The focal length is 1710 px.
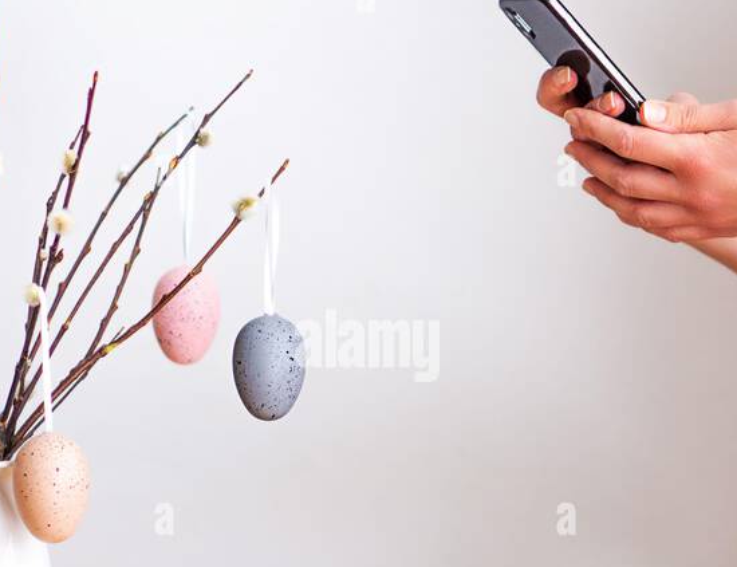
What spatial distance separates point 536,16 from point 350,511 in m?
0.67

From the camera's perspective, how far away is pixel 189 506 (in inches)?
65.0

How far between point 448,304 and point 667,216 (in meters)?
0.53

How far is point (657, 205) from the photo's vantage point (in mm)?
1083

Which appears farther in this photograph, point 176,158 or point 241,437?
point 241,437

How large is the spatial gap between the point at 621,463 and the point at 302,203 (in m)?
0.38

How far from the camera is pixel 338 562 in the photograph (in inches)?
63.6

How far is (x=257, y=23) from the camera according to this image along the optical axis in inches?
64.4

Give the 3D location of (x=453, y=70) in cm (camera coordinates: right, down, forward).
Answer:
(8, -19, 159)

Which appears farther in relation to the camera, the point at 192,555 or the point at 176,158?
the point at 192,555

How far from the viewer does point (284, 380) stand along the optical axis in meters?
1.10

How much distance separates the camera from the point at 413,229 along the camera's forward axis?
1601 mm

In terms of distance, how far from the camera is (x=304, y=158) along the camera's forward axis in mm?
1624

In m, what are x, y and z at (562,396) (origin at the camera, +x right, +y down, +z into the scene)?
(0.18, 0.10, 1.57)

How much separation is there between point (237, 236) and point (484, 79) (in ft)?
0.91

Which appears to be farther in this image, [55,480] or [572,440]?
[572,440]

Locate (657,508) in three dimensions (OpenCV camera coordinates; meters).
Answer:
(0.26, 0.20, 1.55)

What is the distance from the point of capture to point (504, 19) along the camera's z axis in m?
1.57

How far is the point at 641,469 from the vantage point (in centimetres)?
155

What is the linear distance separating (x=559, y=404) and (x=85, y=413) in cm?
46

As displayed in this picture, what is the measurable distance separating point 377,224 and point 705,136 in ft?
1.97
